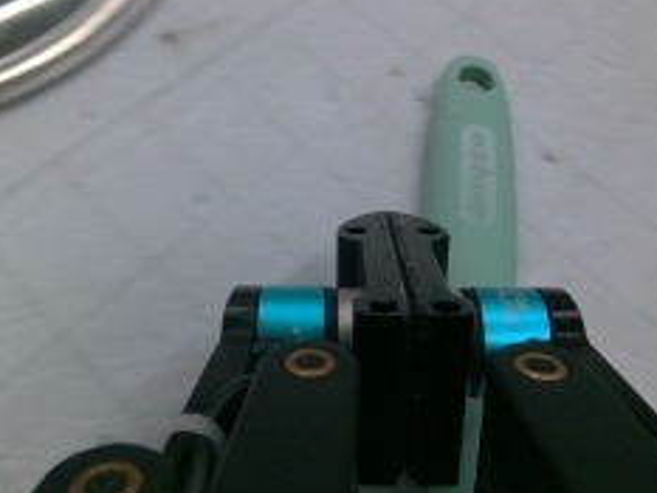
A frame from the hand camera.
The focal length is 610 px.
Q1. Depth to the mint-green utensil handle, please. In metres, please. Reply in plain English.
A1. Approximately 0.124 meters.

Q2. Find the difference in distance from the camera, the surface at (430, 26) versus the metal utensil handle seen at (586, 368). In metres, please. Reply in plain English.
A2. This image doesn't seem to have a metal utensil handle in it.

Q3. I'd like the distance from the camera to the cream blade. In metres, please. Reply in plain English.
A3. This photo doesn't show any cream blade.

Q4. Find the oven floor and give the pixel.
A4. I can't see the oven floor here.

